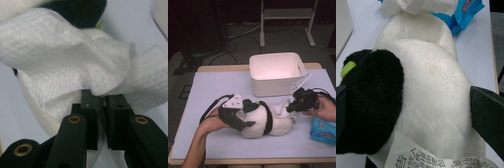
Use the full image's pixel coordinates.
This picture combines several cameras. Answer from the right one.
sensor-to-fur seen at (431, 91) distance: 9.5 centimetres.
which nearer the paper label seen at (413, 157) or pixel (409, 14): The paper label seen at (413, 157).
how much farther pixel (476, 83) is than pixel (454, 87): 18.5 centimetres.
